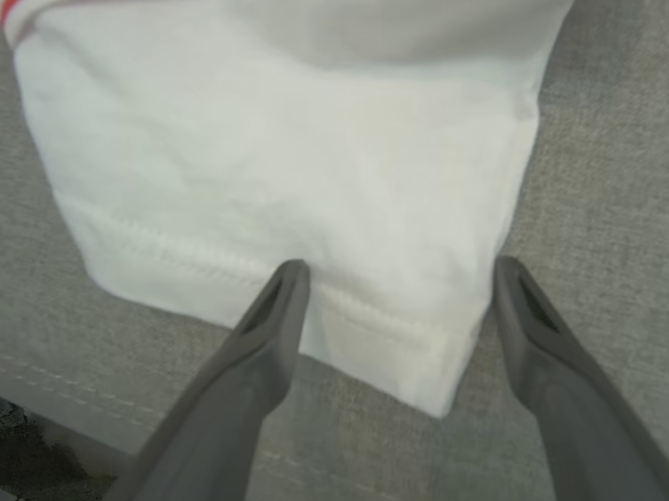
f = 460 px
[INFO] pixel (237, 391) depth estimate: 76 mm
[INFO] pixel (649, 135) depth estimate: 101 mm
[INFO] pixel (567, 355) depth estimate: 74 mm
